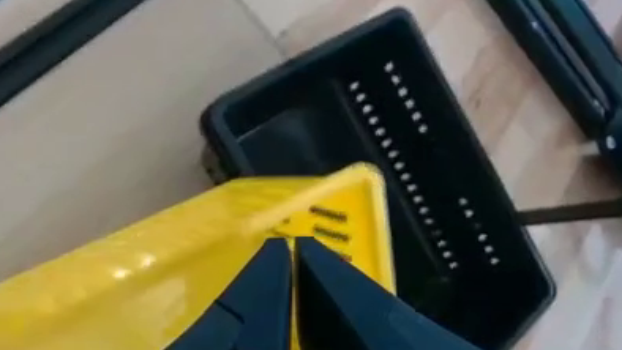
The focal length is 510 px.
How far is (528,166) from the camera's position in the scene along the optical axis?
43.9cm

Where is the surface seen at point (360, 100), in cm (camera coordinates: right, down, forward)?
(2.5, -3.9, 27.3)

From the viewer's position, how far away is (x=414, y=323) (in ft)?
0.230

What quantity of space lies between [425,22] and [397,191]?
0.179 metres

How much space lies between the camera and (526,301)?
0.251 meters

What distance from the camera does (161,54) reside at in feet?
0.792

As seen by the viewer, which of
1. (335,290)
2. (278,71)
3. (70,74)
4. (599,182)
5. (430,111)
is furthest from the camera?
(599,182)

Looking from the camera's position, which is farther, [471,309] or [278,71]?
[471,309]

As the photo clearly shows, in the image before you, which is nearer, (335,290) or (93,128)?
(335,290)

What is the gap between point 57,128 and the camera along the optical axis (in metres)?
0.213

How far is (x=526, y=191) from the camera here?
0.432m

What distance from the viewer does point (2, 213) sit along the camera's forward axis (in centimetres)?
19.9

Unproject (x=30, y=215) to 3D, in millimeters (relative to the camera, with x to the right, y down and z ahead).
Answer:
(-119, 17, 204)

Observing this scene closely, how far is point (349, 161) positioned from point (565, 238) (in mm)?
260

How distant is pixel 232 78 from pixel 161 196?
0.072m

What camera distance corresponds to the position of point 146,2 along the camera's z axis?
24.3 cm

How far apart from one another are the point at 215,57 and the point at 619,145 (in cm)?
36.8

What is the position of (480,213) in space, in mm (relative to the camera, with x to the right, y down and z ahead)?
(82, 19, 264)

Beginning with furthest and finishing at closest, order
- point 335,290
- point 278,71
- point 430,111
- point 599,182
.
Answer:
point 599,182 > point 430,111 > point 278,71 > point 335,290

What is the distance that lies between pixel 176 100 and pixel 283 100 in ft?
0.176

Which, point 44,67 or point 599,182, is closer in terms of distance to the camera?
point 44,67

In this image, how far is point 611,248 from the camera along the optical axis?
0.475 metres
